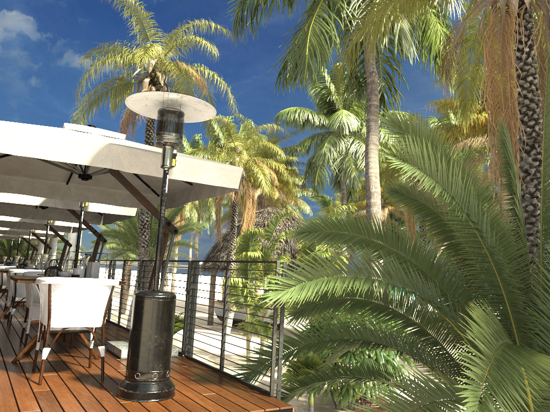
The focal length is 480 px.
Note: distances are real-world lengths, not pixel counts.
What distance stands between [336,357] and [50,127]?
415 centimetres

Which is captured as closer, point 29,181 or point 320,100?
point 29,181

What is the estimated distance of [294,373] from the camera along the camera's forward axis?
9.06 m

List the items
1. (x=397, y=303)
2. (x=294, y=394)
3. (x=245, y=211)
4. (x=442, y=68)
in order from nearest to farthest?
(x=294, y=394), (x=397, y=303), (x=442, y=68), (x=245, y=211)

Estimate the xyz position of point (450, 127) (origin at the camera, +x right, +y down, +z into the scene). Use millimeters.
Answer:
(6694, -2648, 18123)

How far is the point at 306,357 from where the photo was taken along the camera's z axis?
366 inches

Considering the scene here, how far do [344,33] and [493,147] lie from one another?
7.15 meters

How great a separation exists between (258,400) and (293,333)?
97 centimetres

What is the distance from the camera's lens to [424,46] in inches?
533

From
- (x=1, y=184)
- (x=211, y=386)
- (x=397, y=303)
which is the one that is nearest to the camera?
(x=211, y=386)

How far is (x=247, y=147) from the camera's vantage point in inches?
858

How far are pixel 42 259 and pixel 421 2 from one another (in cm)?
660

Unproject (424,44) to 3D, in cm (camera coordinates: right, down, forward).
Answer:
(430, -439, 1368)

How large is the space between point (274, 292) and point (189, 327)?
6.12 feet

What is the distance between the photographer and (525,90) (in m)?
6.65

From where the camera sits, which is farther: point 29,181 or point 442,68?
point 442,68

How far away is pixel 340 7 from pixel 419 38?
126 inches

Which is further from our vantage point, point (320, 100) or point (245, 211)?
point (320, 100)

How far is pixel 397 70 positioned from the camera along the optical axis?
46.6 feet

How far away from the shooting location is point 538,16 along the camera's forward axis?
731 centimetres

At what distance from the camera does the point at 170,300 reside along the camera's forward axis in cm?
341

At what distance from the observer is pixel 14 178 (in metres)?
5.61

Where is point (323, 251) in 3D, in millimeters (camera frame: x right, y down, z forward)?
(1106, 1254, 10959)
